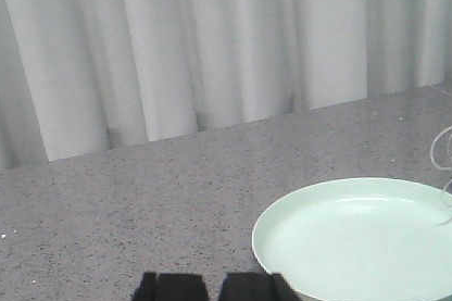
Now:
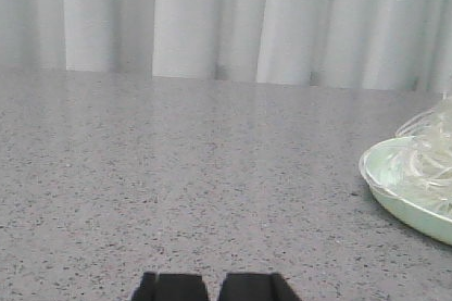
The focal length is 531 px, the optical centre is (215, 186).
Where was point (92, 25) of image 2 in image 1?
out of view
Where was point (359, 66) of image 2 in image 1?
[237, 102]
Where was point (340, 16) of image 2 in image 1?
[209, 62]
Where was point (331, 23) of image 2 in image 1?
[203, 69]
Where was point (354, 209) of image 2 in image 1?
hidden
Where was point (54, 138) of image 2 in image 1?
out of view
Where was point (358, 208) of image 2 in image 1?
hidden
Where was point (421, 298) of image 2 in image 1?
out of view
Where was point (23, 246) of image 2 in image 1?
out of view
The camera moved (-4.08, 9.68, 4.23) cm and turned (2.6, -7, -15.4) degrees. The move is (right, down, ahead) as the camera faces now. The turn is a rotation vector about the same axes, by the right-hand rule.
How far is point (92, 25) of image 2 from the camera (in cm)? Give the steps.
In image 1: out of view, so can't triangulate
Depth ≈ 68.0 cm
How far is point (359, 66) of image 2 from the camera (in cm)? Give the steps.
In image 1: (237, 102)
Lens distortion: small
Corrected for the turn = (237, 102) rotated by (-2.6, 7, 15.4) degrees = (320, 143)
Parallax in y = 143 - 66 = 77 px
Pixels from centre = 143 - 186 = -43 px
Depth = (focal length * move down - pixels from centre * move ahead) / parallax = (531 * 9.68 - (-43) * 4.23) / 77 = (5140.08 - (-181.89)) / 77 = 5321.97 / 77 = 69.1 cm
